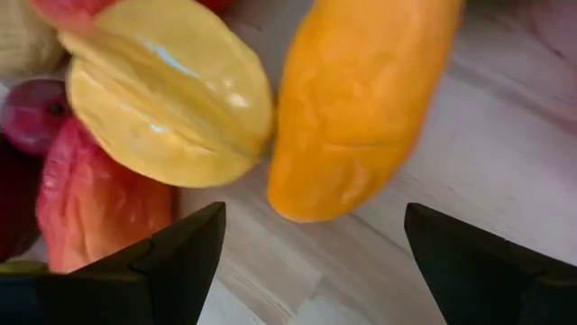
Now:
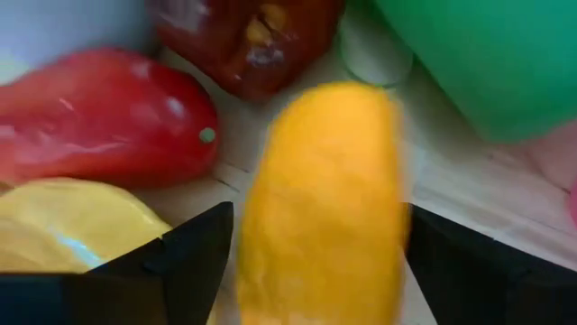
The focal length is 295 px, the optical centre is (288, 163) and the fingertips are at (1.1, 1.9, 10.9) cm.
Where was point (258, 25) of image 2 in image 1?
out of view
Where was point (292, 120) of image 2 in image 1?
out of view
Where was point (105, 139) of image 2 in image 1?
out of view
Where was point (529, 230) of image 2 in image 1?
[511, 90]
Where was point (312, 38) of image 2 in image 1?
out of view
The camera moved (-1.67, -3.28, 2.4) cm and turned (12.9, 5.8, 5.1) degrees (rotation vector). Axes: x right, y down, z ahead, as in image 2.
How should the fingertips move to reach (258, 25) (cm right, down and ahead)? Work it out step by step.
Same point in image 1: out of view, so can't triangulate
Estimated depth ≈ 10.1 cm
Right of the camera = (x - centre x) * depth / focal length = (258 - 288) * 10.1 / 295 = -1.0 cm
Down from the camera = (y - centre y) * depth / focal length = (25 - 163) * 10.1 / 295 = -4.7 cm
Offset = (right, down, depth) - fingertips = (-1.0, -4.7, 10.1) - (1.1, 1.9, 10.9) = (-2.1, -6.6, -0.8) cm
If I closed now, would that point be between the fingertips? no
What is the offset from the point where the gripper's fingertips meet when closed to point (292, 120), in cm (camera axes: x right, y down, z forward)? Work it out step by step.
Same point in image 1: out of view, so can't triangulate
Estimated depth ≈ 9.6 cm
Right of the camera = (x - centre x) * depth / focal length = (292 - 288) * 9.6 / 295 = 0.1 cm
Down from the camera = (y - centre y) * depth / focal length = (120 - 163) * 9.6 / 295 = -1.4 cm
Offset = (right, down, depth) - fingertips = (0.1, -1.4, 9.6) - (1.1, 1.9, 10.9) = (-1.0, -3.3, -1.3) cm
If I closed now, would that point be between the fingertips? no
